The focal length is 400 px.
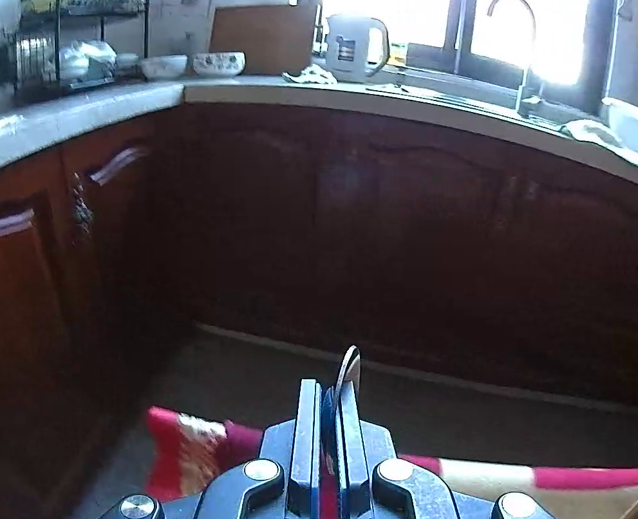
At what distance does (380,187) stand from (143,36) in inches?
37.57

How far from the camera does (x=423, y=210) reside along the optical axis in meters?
0.875

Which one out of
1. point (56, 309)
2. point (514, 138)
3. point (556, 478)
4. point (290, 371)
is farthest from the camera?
point (290, 371)

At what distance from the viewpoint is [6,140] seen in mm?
415

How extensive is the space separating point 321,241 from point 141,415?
25.11 inches

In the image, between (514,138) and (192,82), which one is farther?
(192,82)

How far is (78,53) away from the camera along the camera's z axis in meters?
0.832

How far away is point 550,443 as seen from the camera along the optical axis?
35.54 inches

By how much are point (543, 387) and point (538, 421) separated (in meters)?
0.103

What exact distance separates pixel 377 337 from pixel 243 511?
1.031m

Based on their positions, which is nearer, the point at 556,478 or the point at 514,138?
the point at 556,478

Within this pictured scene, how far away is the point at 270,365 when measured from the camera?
3.702ft

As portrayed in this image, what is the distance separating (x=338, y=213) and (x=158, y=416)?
0.674 meters

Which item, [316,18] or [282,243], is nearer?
[282,243]

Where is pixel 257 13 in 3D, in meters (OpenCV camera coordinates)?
(-0.218, -0.884, 1.213)

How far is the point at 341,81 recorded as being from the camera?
112.3 centimetres

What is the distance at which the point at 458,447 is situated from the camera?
90.9 cm

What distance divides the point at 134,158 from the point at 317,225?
453mm

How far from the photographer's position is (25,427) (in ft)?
1.689

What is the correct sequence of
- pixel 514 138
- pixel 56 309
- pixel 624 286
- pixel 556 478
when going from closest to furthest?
1. pixel 556 478
2. pixel 56 309
3. pixel 514 138
4. pixel 624 286

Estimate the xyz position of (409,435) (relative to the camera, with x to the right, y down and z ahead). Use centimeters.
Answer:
(23.7, 45.5, 94.4)

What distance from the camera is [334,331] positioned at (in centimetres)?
109.5

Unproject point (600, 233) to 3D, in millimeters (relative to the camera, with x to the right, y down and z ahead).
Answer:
(664, -79, 767)
